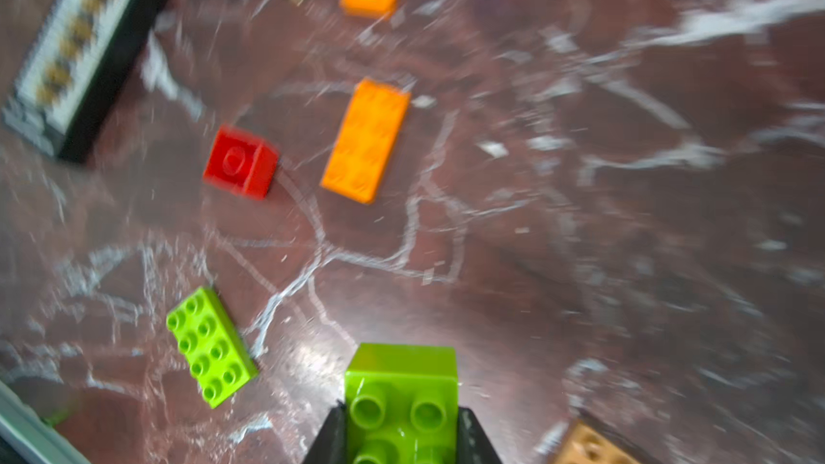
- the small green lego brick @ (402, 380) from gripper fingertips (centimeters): 1.6
